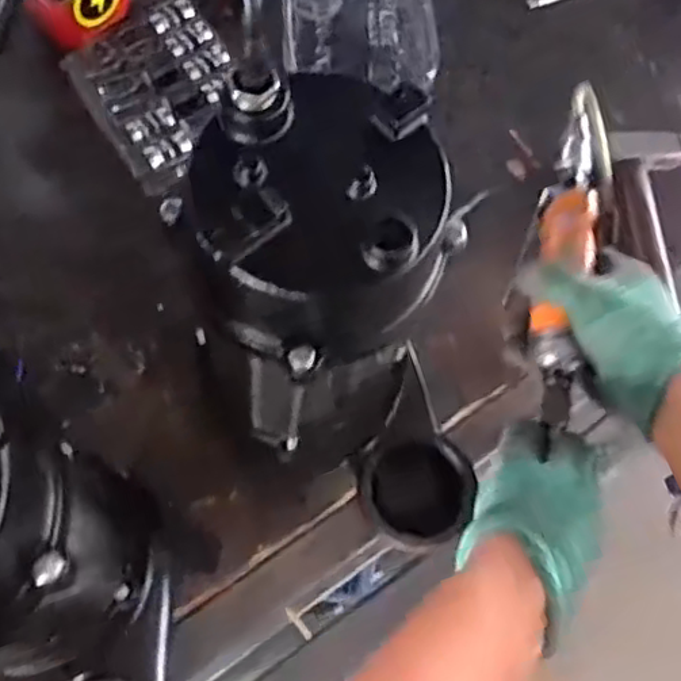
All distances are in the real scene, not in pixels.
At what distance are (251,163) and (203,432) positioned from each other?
1.126 ft

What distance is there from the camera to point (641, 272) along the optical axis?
548 mm

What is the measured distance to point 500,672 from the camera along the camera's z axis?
0.37 metres

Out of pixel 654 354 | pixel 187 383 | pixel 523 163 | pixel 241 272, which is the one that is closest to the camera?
pixel 241 272

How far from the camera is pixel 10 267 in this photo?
675 millimetres

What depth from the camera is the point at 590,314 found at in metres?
0.51

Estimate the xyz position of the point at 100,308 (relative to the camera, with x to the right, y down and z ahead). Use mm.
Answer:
(-207, -29, 671)

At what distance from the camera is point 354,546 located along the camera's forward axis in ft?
1.97

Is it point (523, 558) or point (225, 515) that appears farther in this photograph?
point (225, 515)

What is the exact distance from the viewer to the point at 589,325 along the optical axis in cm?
51.1

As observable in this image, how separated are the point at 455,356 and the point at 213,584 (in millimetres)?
268

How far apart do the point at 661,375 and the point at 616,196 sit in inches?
10.96

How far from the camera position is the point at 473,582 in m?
0.39

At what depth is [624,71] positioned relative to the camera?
0.78 metres

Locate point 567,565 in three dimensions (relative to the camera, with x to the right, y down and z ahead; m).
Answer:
(0.114, 0.112, 0.420)

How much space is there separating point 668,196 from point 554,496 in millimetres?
398

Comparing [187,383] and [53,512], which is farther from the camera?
[187,383]

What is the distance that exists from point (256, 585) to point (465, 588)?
0.815 ft

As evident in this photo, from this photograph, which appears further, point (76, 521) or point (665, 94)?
point (665, 94)

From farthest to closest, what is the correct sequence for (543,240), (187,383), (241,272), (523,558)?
1. (187,383)
2. (543,240)
3. (523,558)
4. (241,272)

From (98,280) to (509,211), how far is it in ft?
1.22

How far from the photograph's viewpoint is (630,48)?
2.584 feet

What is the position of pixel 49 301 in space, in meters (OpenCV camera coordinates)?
(-0.251, -0.035, 0.669)
